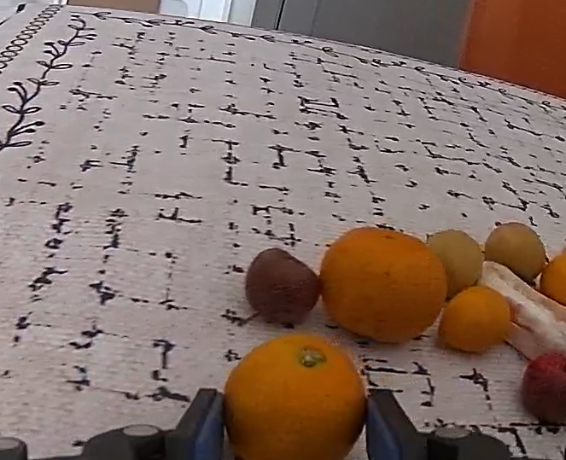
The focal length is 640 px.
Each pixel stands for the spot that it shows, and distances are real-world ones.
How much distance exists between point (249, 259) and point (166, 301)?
1.51 inches

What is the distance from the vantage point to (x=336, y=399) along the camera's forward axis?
0.145m

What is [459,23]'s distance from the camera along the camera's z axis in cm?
169.1

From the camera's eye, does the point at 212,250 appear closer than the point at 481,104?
Yes

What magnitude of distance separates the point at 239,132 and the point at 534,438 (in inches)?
8.09

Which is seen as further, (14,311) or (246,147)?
(246,147)

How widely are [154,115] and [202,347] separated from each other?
0.164 metres

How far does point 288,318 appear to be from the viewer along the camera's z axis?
0.210 meters

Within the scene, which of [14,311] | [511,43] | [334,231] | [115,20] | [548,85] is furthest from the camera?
[548,85]

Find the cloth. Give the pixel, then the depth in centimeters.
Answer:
(135,214), 24.0 centimeters

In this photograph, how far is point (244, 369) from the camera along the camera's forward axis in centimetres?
15.2

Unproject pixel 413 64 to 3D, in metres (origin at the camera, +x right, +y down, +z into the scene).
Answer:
(0.107, -0.137, 0.503)

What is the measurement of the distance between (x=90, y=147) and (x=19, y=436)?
164 millimetres

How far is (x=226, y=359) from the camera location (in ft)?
0.637

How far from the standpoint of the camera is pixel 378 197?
291 millimetres

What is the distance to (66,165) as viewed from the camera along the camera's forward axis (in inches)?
10.40

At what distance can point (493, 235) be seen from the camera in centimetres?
27.0

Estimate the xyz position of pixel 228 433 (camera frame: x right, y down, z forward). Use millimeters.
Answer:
(-14, 50, 152)
